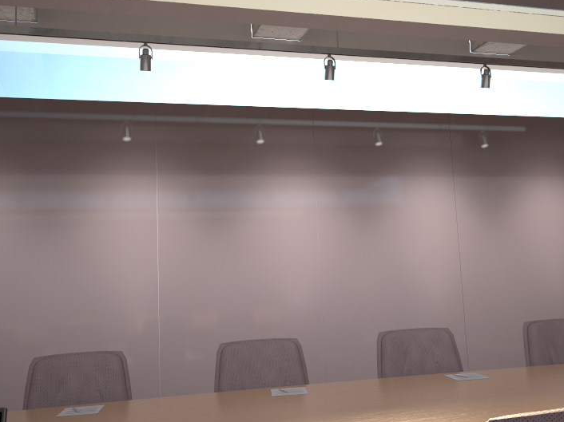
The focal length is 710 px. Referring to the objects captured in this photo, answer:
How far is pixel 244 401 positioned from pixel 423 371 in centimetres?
143

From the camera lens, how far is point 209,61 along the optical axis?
287 inches

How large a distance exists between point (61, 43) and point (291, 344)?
4284mm

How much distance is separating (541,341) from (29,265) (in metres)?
4.27

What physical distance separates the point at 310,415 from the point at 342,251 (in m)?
4.37

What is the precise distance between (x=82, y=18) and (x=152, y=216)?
196 cm

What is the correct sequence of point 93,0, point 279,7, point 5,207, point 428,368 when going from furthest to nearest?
point 5,207 → point 93,0 → point 428,368 → point 279,7

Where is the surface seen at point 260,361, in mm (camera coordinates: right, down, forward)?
(-121, 850, 4051)

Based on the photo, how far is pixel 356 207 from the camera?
7163 mm

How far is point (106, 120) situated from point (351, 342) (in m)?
3.15

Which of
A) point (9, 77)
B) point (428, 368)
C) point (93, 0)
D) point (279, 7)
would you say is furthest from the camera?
point (9, 77)

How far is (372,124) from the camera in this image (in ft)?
24.0

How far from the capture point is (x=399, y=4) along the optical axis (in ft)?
9.63

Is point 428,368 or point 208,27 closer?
point 428,368

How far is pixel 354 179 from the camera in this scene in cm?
719

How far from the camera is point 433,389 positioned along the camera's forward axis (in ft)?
10.4

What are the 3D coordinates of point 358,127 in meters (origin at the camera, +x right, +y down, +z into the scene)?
(0.79, -0.87, 7.27)

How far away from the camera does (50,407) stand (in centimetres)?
371

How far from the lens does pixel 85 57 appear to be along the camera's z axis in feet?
22.8

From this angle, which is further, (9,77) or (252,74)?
(252,74)

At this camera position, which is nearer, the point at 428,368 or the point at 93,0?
the point at 428,368

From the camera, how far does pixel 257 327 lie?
6.76 m

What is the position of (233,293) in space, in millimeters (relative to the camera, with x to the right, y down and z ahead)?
(-449, 770, 6734)
